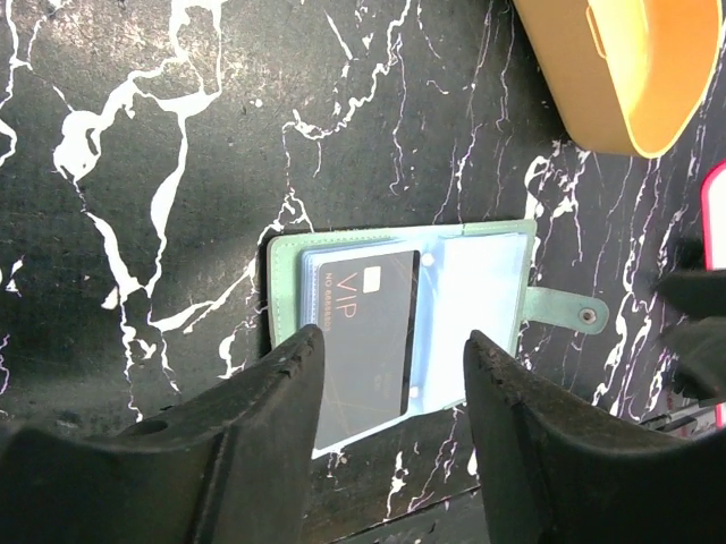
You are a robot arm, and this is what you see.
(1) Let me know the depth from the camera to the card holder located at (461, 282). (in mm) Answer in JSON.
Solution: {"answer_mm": 245}
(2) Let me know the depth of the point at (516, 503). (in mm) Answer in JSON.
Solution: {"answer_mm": 81}
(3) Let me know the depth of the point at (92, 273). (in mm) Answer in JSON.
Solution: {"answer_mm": 162}
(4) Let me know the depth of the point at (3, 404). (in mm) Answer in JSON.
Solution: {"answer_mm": 158}
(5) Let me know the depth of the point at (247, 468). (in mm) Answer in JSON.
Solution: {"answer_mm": 76}
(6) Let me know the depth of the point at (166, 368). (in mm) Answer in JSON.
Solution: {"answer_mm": 183}
